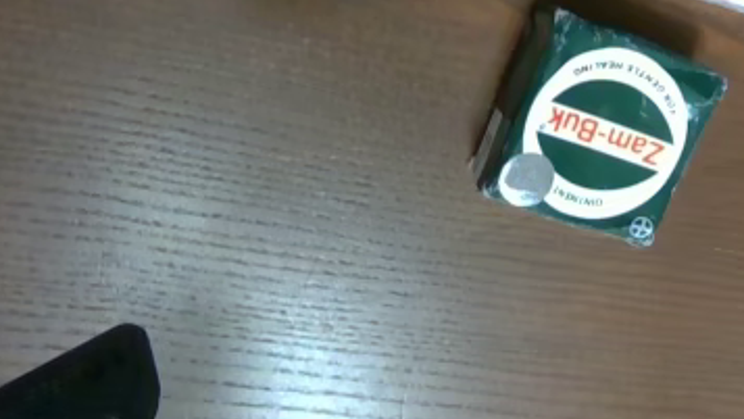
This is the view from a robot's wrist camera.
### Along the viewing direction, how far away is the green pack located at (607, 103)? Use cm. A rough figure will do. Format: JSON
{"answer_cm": 21}

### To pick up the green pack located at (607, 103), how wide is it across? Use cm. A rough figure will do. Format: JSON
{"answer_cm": 6}

